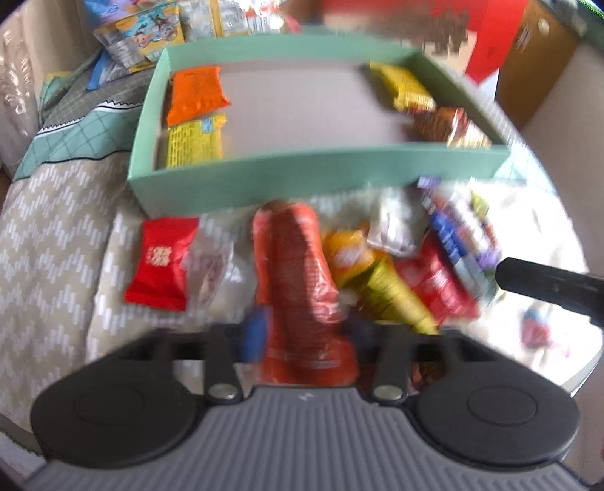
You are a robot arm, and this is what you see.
- Could you estimate how far the orange packet located at x=196, y=94 is from the camera?
A. 0.803 m
B. 0.263 m
C. 0.554 m
D. 0.382 m
- B.
- Checking: how far is the long orange-red snack packet located at x=296, y=279 from my camera right now?
A. 0.099 m
B. 0.151 m
- B.
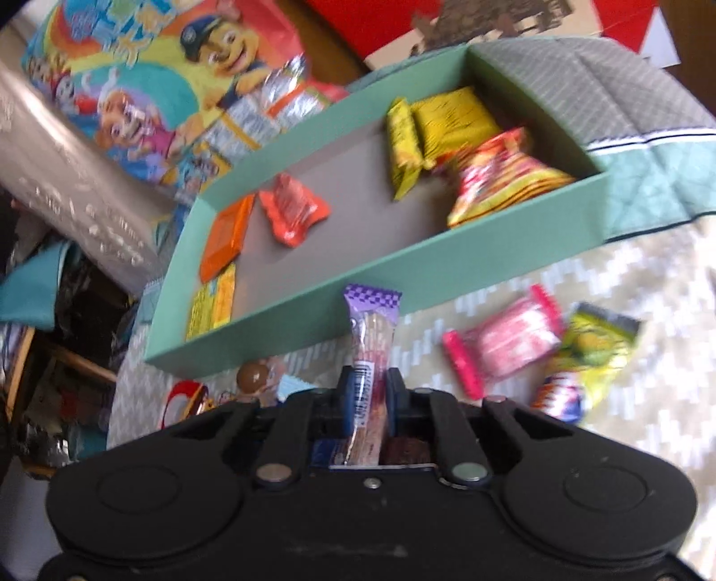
- Could you estimate how far the green box located at x=403, y=268 is from the camera?
A. 0.080 m
B. 0.175 m
- B.
- Checking: how far is the pink packet located at x=506, y=340 from my camera right now?
A. 0.163 m
B. 0.041 m
C. 0.020 m
D. 0.082 m
- A.
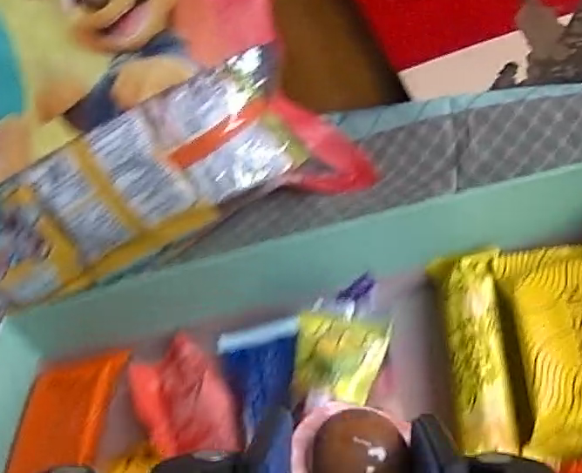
- Could you estimate how far the surface at x=4, y=259 is from the camera?
A. 0.446 m
B. 0.793 m
- A.
- Checking: how far is the surface at x=145, y=276 from my camera right now?
A. 0.351 m
B. 0.239 m
- A.
